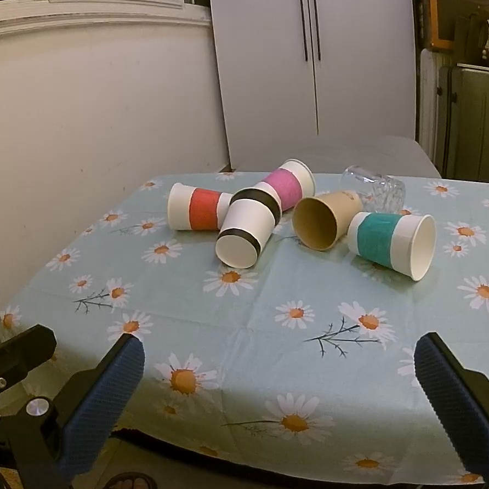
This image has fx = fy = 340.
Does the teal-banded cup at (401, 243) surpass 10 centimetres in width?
nope

